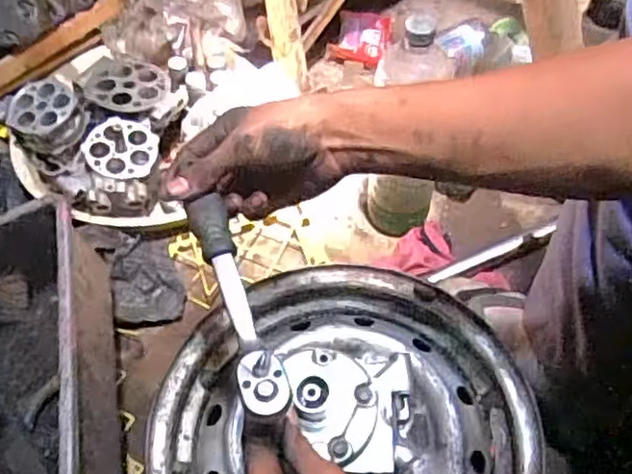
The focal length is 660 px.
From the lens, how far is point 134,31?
1.041 meters

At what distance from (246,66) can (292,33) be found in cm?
9.1

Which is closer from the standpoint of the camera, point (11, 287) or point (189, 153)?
point (189, 153)

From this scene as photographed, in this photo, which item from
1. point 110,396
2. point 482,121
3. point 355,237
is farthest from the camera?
point 355,237

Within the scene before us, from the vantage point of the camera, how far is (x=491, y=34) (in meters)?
1.025

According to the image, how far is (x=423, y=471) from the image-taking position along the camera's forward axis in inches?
23.17

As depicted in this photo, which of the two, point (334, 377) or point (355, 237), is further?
point (355, 237)

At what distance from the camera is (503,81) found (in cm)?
42.2

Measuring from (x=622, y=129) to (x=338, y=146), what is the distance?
179 millimetres

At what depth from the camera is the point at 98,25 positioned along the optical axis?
1.027 m

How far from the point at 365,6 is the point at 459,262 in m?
0.547

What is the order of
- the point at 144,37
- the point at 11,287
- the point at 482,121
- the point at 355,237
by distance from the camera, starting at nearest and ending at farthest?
the point at 482,121 → the point at 11,287 → the point at 355,237 → the point at 144,37

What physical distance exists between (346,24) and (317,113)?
69.4 cm

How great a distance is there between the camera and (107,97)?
2.949 feet

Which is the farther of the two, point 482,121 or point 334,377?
point 334,377

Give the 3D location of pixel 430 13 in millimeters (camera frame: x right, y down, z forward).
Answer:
(202, -391, 1178)

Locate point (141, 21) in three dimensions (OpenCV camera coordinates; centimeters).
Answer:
(-26.7, -33.0, 102.9)

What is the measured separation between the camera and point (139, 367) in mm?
803

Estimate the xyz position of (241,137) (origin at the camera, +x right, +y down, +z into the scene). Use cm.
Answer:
(-5.0, -6.7, 45.3)

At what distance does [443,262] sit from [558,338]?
219 mm

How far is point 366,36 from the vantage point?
106.5cm

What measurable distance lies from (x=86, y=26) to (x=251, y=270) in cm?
46.7

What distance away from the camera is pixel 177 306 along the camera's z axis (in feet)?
2.779
